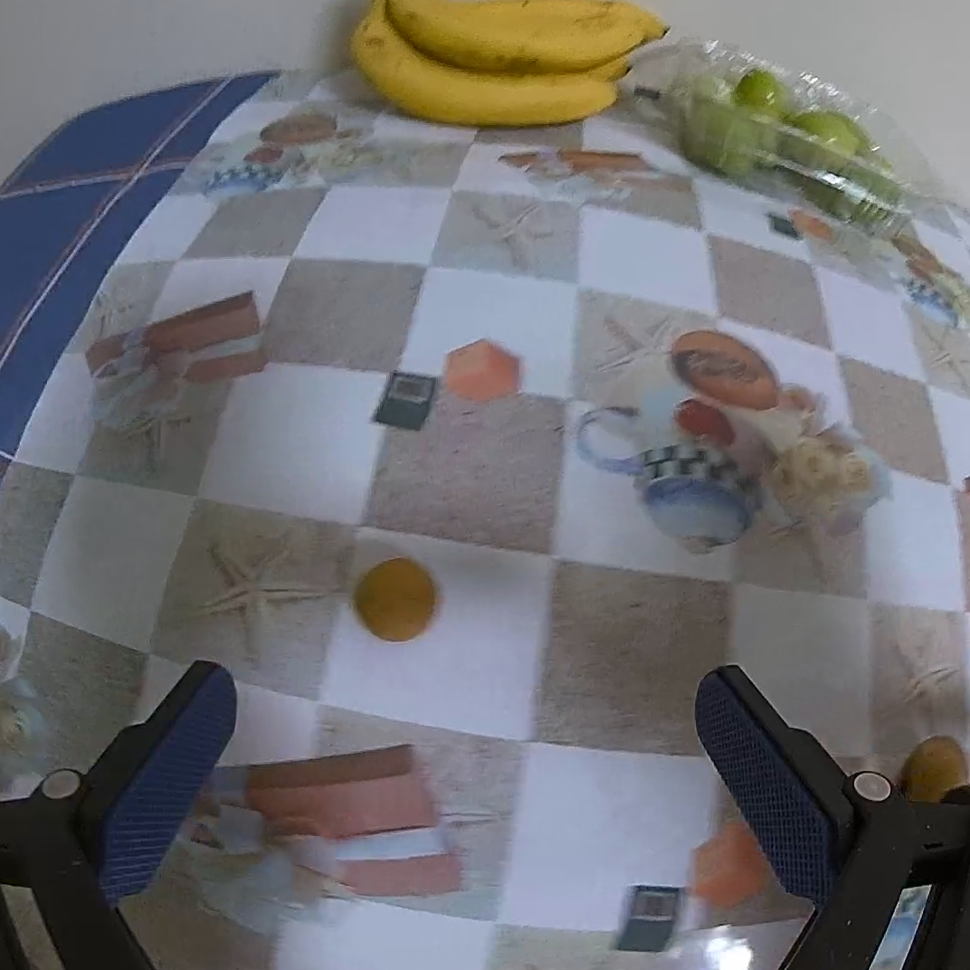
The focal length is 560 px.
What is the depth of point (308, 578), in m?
0.181
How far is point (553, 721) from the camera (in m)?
0.163
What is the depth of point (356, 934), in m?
0.134
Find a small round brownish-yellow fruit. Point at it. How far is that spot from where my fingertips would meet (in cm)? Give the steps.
Where the fingertips would meet: pixel (460, 648), depth ≈ 13.1 cm
Small round brownish-yellow fruit: pixel (394, 599), depth ≈ 15.8 cm
Ahead = object depth − fingertip depth = 15.8 − 13.1 = 2.7 cm
Right of the fingertips ≈ -1.9 cm
Down from the fingertips ≈ -0.7 cm
Straight-line distance = √(ahead² + right² + down²) = √(2.7² + (-1.9)² + (-0.7)²) = 3.4 cm
